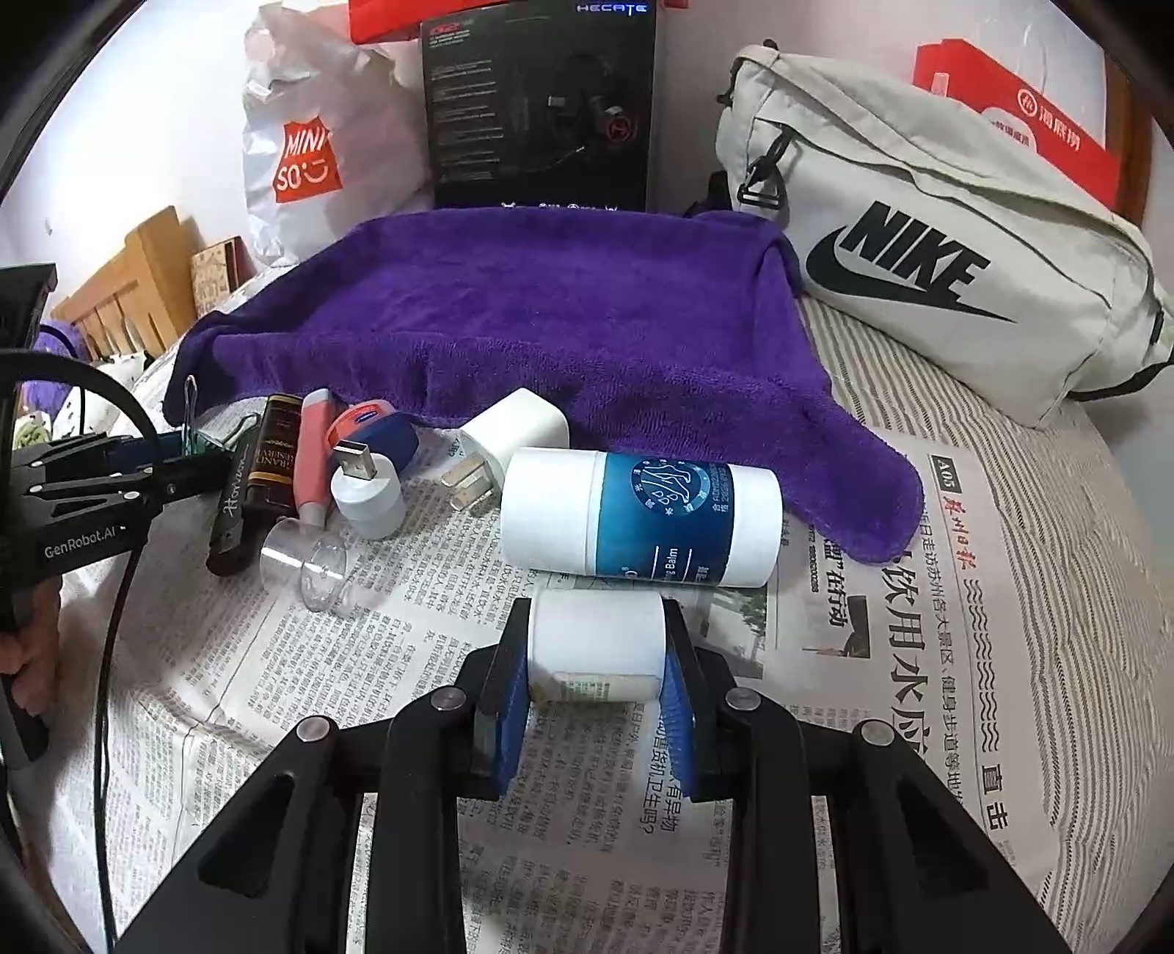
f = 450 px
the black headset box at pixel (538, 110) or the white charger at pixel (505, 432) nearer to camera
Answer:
the white charger
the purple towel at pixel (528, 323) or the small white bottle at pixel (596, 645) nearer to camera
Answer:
the small white bottle
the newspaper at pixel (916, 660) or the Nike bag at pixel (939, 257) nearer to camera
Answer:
the newspaper
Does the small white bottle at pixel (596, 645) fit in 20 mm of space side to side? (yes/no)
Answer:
no
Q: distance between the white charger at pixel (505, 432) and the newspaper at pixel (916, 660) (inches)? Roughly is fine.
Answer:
6 in
